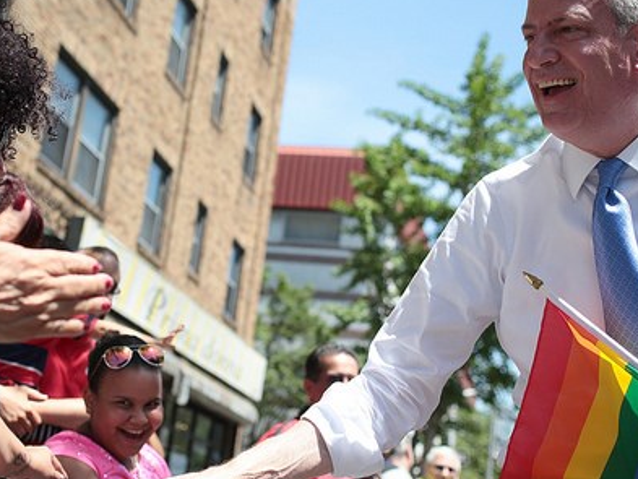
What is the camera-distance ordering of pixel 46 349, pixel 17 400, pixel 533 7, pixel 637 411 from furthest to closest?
pixel 46 349, pixel 17 400, pixel 533 7, pixel 637 411

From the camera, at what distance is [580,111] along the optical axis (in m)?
2.71

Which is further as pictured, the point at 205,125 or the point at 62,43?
the point at 205,125

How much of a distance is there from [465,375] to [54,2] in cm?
1284

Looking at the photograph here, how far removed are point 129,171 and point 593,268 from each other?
42.3ft

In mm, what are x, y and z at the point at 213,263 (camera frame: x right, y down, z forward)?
(-1907, 440, 18634)

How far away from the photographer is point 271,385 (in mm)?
35925

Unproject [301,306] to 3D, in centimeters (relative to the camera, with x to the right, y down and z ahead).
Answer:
(-64, 236, 3681)

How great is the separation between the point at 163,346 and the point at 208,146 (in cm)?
1425

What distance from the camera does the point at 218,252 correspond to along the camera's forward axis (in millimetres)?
18824

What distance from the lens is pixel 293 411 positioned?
36184 mm

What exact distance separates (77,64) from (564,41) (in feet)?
37.6

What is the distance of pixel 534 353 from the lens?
2548 mm

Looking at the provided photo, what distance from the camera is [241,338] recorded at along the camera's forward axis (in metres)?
19.8

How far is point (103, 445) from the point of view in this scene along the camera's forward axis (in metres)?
3.66

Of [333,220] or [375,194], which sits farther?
[333,220]

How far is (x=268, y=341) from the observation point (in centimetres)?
3697

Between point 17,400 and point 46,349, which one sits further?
point 46,349

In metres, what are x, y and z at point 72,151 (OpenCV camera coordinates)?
(-3.25, -1.15, 13.48)

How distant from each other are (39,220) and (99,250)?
267 cm

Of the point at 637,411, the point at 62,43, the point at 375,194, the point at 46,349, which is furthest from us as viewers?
the point at 375,194

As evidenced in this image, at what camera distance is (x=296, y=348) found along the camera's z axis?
125 feet

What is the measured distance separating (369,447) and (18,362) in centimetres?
194
